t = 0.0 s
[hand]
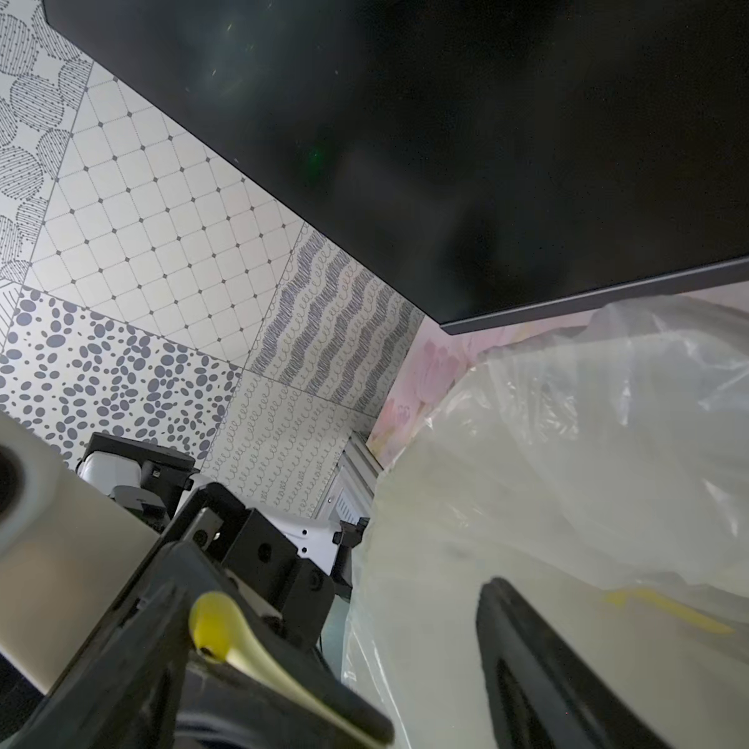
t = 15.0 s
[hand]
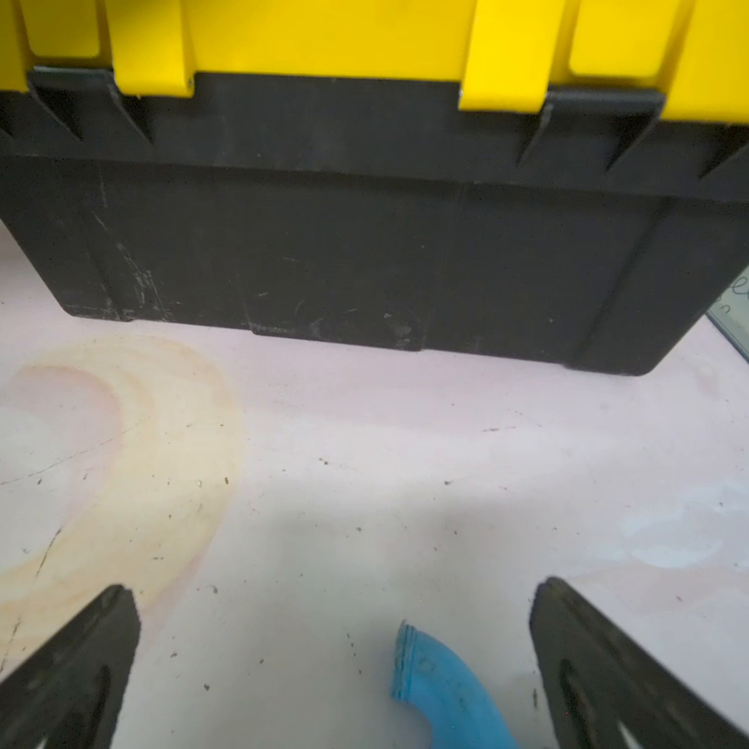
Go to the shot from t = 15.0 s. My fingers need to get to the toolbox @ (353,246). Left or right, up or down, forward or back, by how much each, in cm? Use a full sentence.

Relative to the gripper's fingertips, the toolbox @ (353,246) is positioned 0.8 cm right, 5.1 cm up and 12.1 cm forward.

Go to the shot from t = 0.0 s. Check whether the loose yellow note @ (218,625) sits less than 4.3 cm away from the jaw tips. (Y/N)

Y

